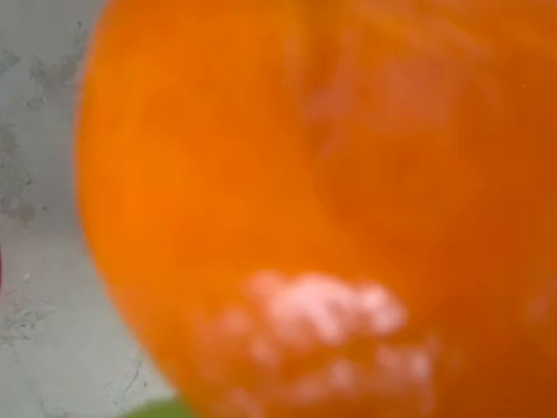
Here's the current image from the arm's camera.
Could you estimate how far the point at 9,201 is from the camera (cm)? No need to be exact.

Approximately 49 cm.

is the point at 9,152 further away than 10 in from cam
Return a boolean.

True

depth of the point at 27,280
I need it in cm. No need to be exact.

Somewhere near 48 cm.

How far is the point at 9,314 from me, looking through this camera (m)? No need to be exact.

I'd estimate 0.50 m.

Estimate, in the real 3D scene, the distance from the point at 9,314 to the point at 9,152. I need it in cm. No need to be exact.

About 12 cm, straight-line.

